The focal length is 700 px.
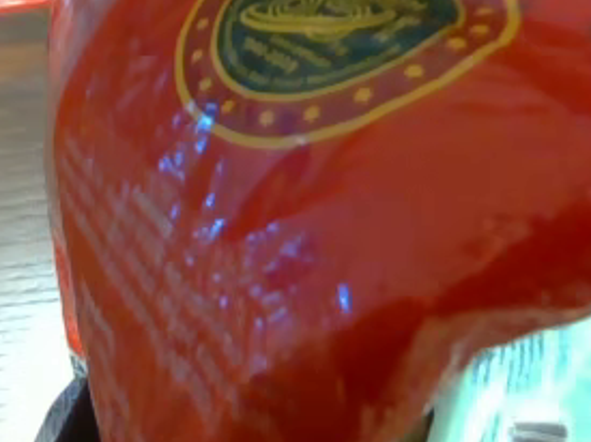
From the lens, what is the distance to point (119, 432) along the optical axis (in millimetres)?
69

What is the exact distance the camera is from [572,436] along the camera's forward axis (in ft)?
0.603

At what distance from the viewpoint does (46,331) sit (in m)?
0.189

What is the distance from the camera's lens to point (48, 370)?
0.630 feet

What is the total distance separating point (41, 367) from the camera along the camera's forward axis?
192 mm

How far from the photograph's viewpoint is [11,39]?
167 millimetres

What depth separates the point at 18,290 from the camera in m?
0.185

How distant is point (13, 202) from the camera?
17.8 centimetres
